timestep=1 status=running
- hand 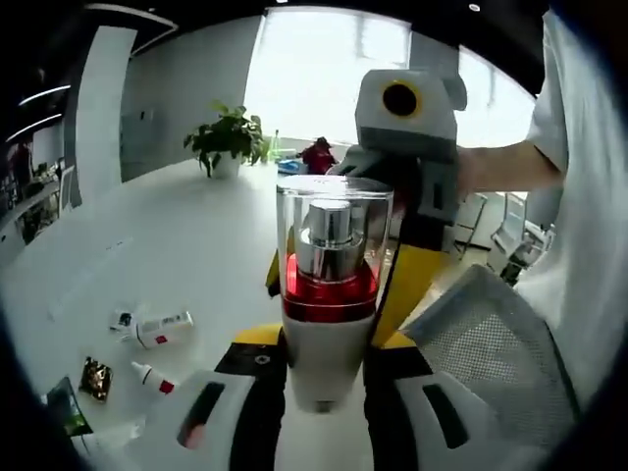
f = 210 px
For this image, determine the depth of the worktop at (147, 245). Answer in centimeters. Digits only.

34.8

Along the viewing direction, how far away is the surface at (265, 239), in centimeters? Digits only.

45.0

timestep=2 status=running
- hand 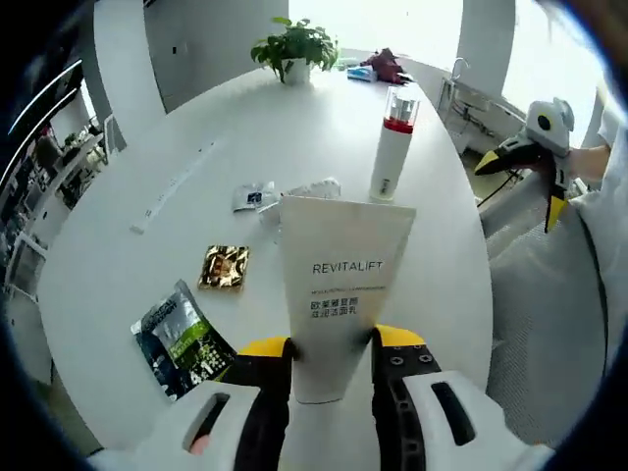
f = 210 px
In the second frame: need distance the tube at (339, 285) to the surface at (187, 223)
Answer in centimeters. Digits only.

29.8

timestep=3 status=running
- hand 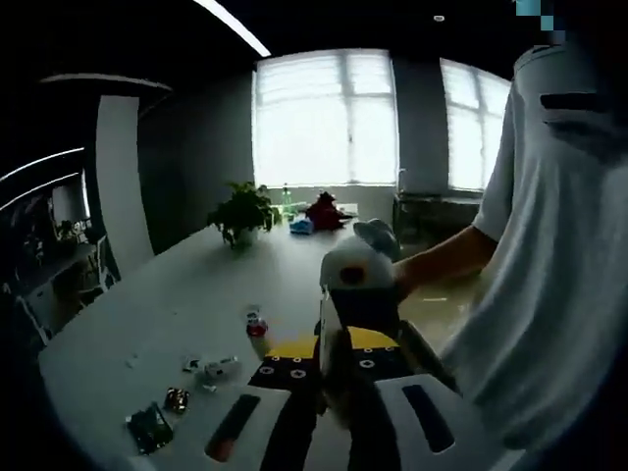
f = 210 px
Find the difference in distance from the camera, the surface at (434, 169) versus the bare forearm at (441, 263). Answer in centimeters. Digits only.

179.2

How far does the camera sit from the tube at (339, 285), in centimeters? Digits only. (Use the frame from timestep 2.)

8.5

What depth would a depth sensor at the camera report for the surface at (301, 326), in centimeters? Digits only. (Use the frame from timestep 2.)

8.9

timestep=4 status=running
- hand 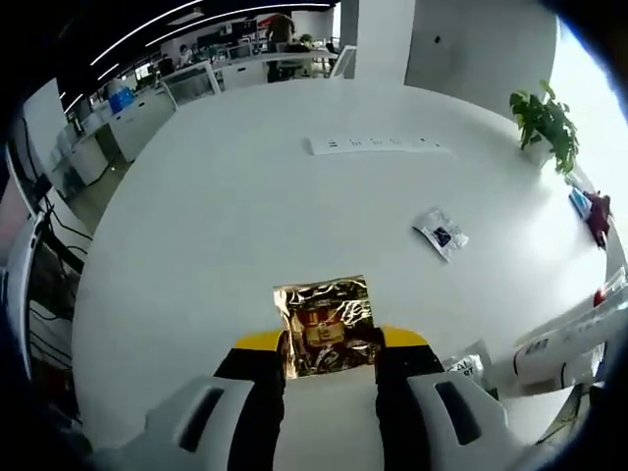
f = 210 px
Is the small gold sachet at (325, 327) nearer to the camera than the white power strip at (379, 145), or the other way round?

small gold sachet

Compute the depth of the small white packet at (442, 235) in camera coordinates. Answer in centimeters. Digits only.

21.9

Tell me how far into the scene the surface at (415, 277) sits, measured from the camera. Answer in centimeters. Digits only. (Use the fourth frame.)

19.1

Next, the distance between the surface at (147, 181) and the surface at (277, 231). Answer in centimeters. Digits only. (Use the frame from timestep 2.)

38.5

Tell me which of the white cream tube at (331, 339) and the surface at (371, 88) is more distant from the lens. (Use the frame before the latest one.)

surface at (371, 88)

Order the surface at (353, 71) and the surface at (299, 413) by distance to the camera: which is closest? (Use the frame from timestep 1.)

surface at (299, 413)

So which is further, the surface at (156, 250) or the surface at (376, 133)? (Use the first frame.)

surface at (156, 250)

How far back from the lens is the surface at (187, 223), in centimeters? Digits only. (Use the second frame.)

28.5

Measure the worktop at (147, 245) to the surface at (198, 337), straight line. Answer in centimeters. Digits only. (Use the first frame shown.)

28.3

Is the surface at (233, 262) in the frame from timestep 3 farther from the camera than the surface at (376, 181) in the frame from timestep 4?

yes

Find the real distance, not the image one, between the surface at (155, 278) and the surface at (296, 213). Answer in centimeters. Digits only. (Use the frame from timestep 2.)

28.4

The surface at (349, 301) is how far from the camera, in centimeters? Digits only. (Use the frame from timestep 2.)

8.9

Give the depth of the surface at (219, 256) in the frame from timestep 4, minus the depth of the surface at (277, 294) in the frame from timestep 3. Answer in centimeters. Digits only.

-47.0

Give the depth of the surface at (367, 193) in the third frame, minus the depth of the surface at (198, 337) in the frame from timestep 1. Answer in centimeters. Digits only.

211.8

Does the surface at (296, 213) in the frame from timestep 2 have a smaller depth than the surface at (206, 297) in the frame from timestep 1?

yes

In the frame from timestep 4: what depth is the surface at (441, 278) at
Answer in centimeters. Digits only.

18.9

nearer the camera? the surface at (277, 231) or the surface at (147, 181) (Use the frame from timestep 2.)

surface at (277, 231)

